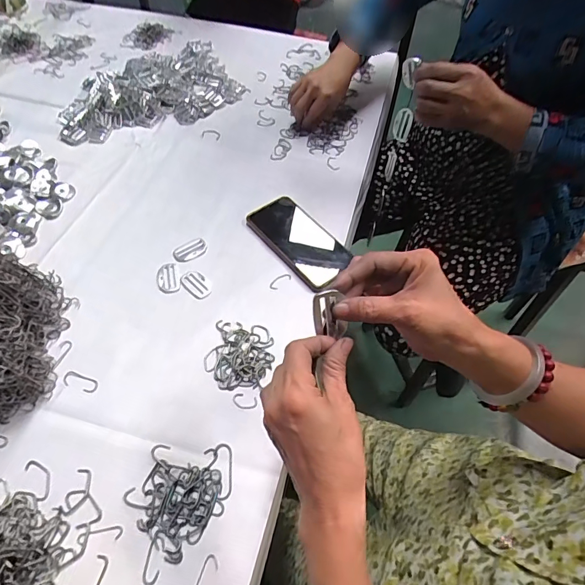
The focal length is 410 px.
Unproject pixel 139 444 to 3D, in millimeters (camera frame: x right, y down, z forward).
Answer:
(-160, 160, 431)

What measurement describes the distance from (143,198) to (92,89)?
11.80 inches

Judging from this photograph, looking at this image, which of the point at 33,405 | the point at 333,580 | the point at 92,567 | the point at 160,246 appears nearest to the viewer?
the point at 333,580

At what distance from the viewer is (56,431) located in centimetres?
43.8

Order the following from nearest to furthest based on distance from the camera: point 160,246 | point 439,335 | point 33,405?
point 439,335 → point 33,405 → point 160,246

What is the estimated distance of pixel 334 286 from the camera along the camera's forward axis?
1.027 ft

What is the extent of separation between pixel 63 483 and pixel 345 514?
0.304m

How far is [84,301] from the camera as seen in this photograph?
0.526 metres

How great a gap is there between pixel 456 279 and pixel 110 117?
2.194ft

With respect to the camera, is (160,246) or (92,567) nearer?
(92,567)

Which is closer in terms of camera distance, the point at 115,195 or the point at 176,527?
the point at 176,527

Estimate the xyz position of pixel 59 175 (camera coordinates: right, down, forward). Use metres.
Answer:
(-0.373, -0.187, 0.657)

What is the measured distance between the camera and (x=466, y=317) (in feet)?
1.030

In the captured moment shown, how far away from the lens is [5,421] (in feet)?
1.446

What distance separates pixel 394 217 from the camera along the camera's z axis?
33.84 inches

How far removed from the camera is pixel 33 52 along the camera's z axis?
88.0 centimetres

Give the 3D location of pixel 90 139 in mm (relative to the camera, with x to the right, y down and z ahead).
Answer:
(-354, -269, 722)

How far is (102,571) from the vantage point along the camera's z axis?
371 millimetres

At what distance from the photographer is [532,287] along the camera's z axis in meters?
0.763

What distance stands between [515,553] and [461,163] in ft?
1.971

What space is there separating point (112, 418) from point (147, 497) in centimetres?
9.5

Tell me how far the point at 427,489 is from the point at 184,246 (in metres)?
0.446

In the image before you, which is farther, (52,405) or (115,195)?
(115,195)
